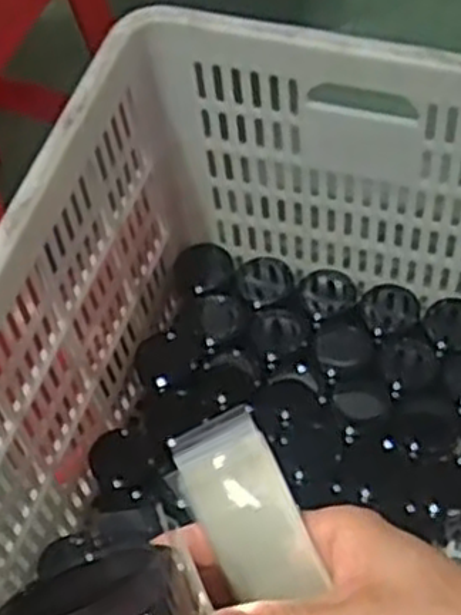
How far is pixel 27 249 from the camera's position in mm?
743

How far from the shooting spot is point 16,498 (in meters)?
0.815

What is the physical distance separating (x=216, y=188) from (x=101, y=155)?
0.607 ft

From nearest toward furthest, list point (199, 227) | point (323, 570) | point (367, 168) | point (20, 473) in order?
point (323, 570), point (20, 473), point (367, 168), point (199, 227)

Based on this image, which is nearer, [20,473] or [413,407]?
[20,473]

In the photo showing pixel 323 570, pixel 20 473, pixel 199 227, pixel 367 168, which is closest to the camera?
pixel 323 570

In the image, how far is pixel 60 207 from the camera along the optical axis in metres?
0.782

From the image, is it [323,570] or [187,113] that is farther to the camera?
[187,113]

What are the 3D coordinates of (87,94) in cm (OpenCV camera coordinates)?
(-11.3, -16.5, 79.1)

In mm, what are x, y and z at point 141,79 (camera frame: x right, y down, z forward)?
(-77, -195, 870)

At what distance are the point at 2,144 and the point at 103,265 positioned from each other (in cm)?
38.0

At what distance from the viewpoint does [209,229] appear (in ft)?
3.411

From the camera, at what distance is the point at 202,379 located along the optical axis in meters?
0.982

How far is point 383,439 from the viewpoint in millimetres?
895

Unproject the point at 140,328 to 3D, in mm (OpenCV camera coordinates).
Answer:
(-94, 23, 999)

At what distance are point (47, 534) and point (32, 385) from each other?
164 millimetres

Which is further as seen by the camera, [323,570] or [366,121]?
[366,121]

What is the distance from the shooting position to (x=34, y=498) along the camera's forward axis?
0.847 meters

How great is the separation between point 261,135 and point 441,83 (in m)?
0.188

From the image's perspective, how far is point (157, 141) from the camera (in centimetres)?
94.1

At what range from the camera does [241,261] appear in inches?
41.53

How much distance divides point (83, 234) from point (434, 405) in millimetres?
387

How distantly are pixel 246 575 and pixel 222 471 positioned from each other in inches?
1.43
